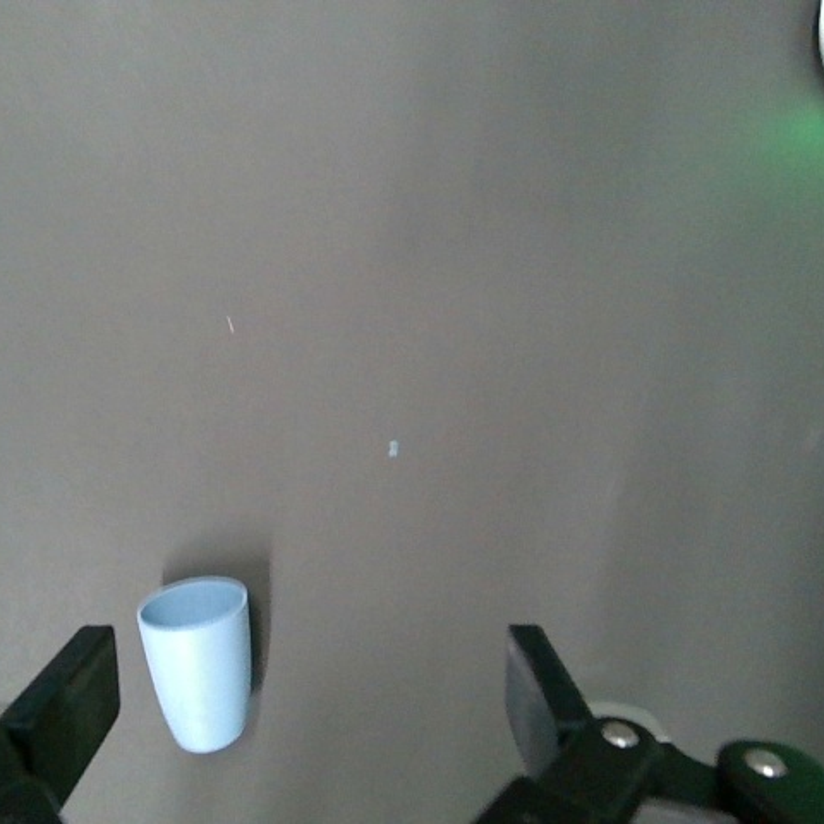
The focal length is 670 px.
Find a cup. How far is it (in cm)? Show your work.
Location: (196, 661)
Edges: (189, 577), (213, 750)
Span in pixels = √((213 − 189)² + (750 − 577)²) = 175 px
Physical span ≈ 13.4 cm
Distance = focal length × physical span / span in pixels = 670 × 13.4 / 175 = 51.3 cm
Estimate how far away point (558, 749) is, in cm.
11.3
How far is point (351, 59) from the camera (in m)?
0.505
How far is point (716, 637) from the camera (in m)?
0.603
